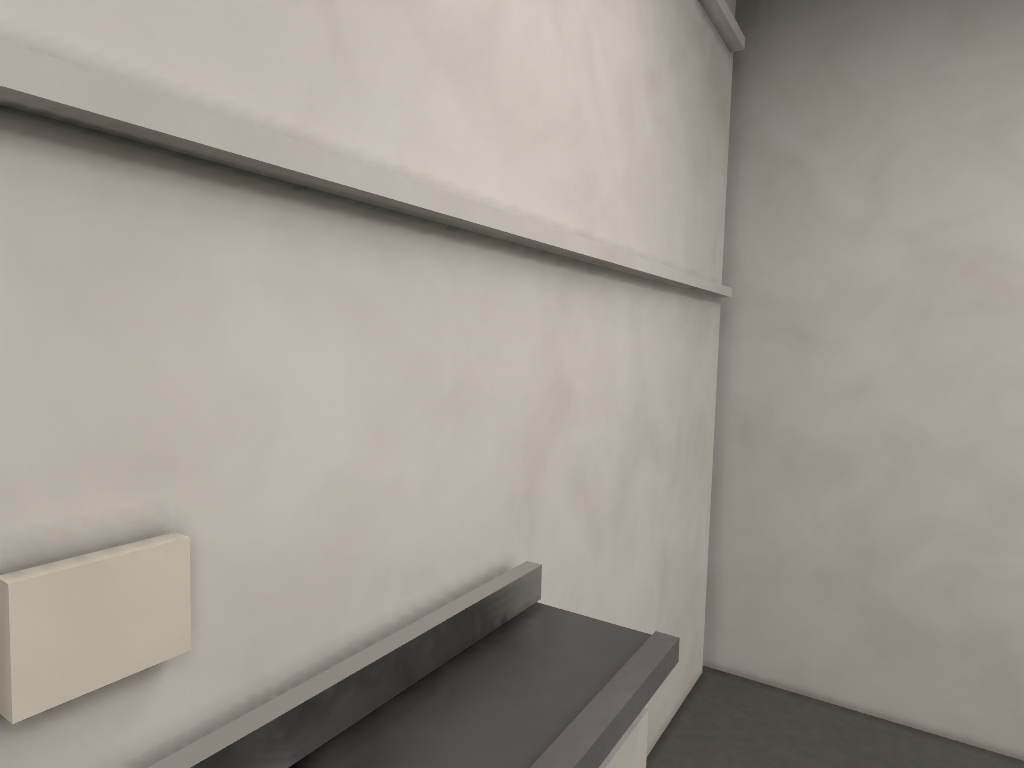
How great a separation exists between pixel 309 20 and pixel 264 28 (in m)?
0.086

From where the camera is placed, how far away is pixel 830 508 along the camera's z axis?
275.4 cm

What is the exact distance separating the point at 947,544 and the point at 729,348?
1169 millimetres

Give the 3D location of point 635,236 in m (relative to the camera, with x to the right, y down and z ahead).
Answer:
(0.389, -0.464, 1.987)

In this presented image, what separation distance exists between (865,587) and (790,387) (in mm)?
902

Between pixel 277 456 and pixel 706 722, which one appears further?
pixel 706 722

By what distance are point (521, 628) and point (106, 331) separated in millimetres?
952

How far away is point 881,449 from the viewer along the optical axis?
264.1 cm

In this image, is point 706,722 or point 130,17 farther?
point 706,722

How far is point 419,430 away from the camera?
116.5 cm

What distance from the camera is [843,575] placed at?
273.9 centimetres

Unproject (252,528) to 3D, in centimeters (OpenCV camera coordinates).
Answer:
(-36.1, 20.1, 87.7)

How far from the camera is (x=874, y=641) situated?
268.7 cm

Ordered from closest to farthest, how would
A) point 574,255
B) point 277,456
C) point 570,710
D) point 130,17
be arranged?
1. point 130,17
2. point 277,456
3. point 570,710
4. point 574,255

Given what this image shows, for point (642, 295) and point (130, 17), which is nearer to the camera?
point (130, 17)

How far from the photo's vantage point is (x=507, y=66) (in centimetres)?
133.4

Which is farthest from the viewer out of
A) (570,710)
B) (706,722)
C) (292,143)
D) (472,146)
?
(706,722)

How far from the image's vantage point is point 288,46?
0.879 meters

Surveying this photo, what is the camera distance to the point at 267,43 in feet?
2.793

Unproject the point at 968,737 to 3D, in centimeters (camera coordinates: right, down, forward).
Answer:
(182.6, 141.4, 252.4)

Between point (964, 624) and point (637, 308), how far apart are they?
190.4 cm

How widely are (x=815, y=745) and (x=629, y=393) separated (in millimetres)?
1686

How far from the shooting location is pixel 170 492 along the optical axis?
2.547 ft
